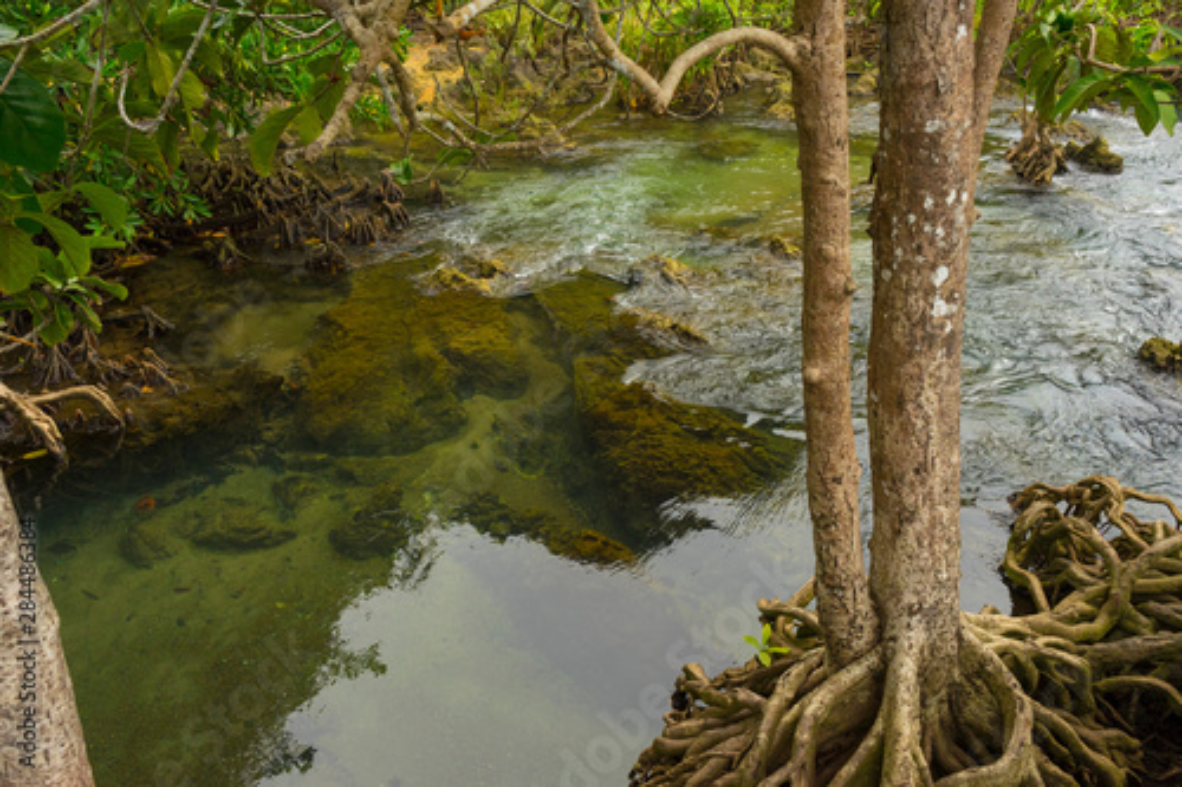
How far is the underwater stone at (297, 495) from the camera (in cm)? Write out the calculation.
Opposite edges: (271, 490), (317, 490)
True span ≈ 27.8 cm
Span in pixels = 317 - 271 = 46 px
Focal length ≈ 810 px
Depth = focal length * true span / span in pixels = 810 * 27.8 / 46 = 489.5 cm
